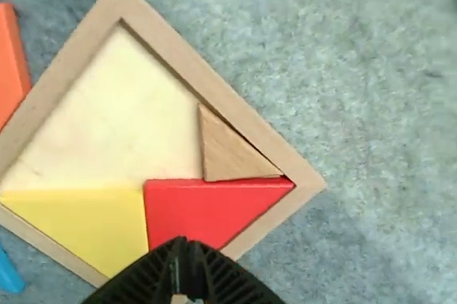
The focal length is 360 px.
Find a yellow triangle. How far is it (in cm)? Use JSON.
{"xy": [81, 224], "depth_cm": 16.8}
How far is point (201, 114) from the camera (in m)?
0.149
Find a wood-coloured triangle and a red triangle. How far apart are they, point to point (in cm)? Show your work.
Wood-coloured triangle: pixel (230, 153), depth ~ 15.5 cm
Red triangle: pixel (207, 207), depth ~ 16.3 cm
Difference in the image plane ~ 2.6 cm
Depth difference = 16.3 - 15.5 = 0.8 cm
Total distance = sqrt(difference in the image plane**2 + depth difference**2) = sqrt(2.6**2 + 0.8**2) = 2.7 cm
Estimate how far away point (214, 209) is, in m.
0.163
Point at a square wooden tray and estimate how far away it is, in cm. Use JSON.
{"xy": [40, 101], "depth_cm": 14.3}
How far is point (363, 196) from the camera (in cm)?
17.0
